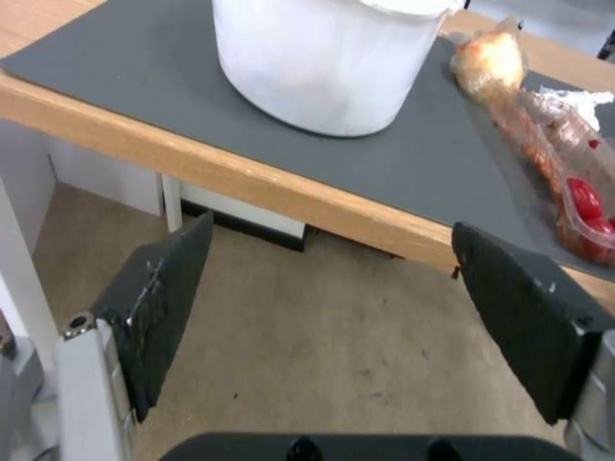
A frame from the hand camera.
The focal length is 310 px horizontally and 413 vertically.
| viewer distance to the point at column 225, row 233 (centimetres) | 119 |
| nearer the camera, the point at column 314, row 335 or the point at column 365, row 67 | point at column 365, row 67 |
| greater camera distance (the point at column 67, row 49, the point at column 491, row 53) | point at column 491, row 53 |
| the point at column 54, row 148 depth (centimetres) | 106 |
| depth to the point at column 360, row 418 (centimetres) | 89 |
| spatial distance the point at column 491, row 53 to the point at column 360, row 418 (centimetres) | 77 |
